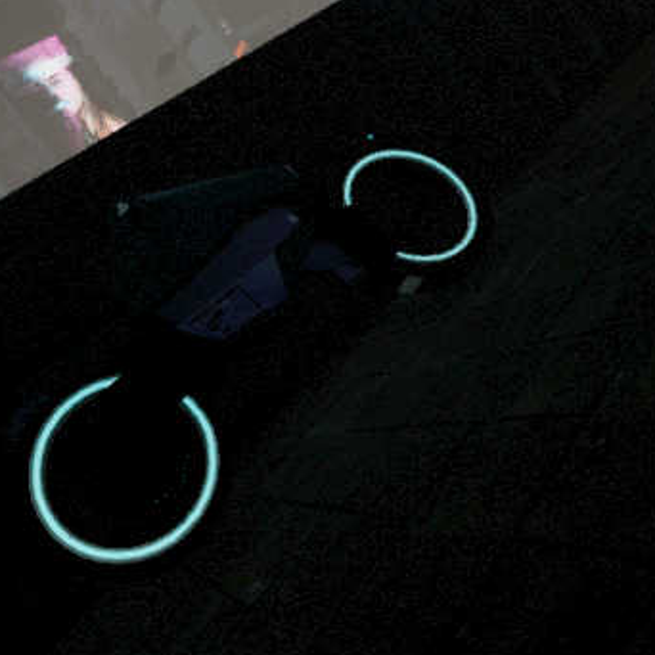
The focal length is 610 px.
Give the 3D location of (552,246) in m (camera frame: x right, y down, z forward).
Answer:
(1.06, -0.40, 3.02)

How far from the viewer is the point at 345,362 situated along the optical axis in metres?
3.74

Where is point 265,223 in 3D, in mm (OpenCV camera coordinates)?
(-347, -577, 3275)

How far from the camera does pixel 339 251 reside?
3401mm

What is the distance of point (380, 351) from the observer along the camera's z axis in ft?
11.4

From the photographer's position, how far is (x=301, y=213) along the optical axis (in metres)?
4.02

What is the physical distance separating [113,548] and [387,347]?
5.61 ft

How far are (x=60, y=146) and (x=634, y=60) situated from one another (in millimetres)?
79502

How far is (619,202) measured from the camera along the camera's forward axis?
2910 mm

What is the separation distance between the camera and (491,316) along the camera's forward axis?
109 inches

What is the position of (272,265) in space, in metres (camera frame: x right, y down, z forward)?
(-0.29, -0.33, 3.09)

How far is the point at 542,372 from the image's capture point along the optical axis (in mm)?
2059

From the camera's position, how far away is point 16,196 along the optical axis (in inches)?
130

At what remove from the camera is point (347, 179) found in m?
3.60

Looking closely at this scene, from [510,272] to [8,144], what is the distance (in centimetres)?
6349
